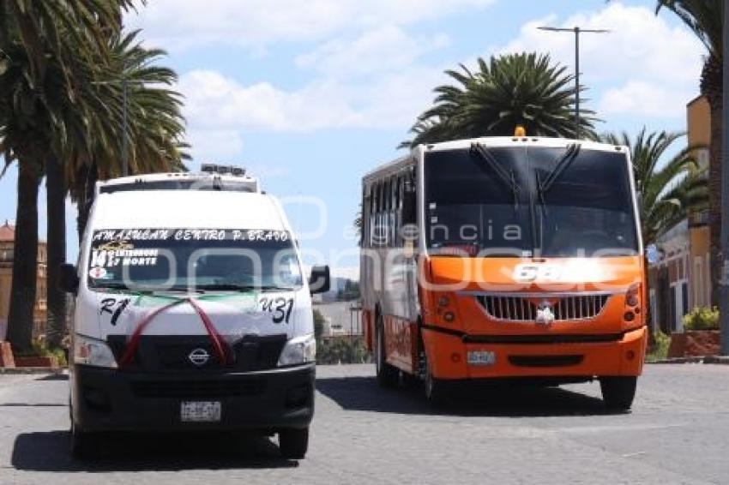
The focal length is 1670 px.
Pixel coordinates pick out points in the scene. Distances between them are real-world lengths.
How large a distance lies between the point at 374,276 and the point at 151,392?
10932 millimetres

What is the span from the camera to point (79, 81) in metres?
42.2

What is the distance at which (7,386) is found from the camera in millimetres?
28672

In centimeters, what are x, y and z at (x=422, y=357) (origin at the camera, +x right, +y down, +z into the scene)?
(68, 136, 1962)

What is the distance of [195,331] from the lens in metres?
13.2

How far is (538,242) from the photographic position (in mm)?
18797

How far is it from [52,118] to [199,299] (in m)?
31.2

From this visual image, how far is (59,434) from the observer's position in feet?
54.3

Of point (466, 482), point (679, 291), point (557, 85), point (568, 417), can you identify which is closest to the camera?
point (466, 482)

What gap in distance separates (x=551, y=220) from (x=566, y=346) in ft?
5.18

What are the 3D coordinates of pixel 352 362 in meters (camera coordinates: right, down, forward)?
(-0.53, 5.50, 76.69)

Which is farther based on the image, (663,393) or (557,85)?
(557,85)

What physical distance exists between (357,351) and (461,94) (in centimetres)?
2082

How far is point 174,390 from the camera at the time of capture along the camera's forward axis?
1316cm

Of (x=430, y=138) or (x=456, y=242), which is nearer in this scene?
(x=456, y=242)

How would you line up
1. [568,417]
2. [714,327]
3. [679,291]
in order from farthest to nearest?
[679,291] > [714,327] > [568,417]

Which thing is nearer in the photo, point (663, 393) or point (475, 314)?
point (475, 314)

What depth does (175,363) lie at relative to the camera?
13.2 metres

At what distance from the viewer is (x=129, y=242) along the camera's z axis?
563 inches

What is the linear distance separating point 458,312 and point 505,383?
145 centimetres

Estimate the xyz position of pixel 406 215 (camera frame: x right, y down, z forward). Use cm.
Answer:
(50, -32, 1958)

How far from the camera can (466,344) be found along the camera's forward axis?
18250mm

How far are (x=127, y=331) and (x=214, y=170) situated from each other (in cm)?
1205
